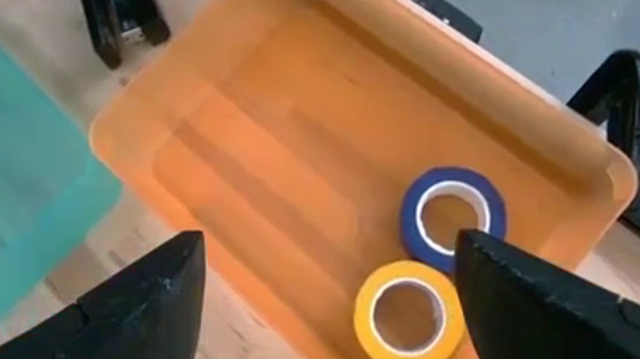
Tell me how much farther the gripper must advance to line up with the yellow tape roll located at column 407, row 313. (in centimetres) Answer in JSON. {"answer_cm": 18.3}
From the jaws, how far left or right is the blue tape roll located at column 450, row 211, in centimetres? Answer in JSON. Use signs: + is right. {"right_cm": 9.3}
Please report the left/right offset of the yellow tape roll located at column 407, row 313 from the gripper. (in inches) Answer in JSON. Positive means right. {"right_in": 2.5}
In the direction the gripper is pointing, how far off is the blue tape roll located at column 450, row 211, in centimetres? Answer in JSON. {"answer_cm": 21.9}
